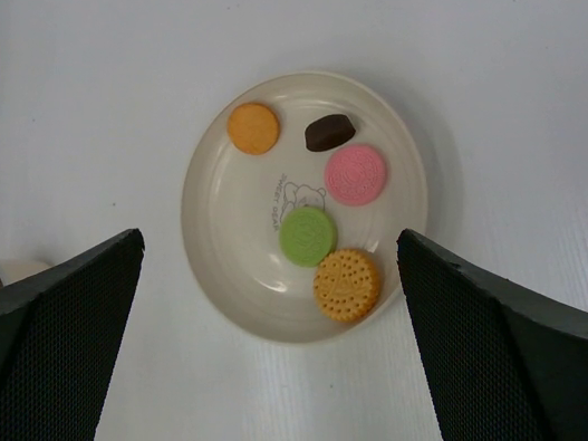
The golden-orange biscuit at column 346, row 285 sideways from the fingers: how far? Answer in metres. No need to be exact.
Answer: right 0.05 m
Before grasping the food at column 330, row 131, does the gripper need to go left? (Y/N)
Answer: N
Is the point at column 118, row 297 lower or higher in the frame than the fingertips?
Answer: lower
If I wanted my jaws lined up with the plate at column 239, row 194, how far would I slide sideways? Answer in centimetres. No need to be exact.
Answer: left 3 cm
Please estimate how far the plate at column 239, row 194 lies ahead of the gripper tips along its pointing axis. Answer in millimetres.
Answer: around 141 mm
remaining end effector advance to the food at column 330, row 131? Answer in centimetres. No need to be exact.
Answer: around 15 cm
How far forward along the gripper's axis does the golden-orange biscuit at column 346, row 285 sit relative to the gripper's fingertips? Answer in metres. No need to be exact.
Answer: around 0.05 m
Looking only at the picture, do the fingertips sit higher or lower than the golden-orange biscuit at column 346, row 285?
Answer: higher
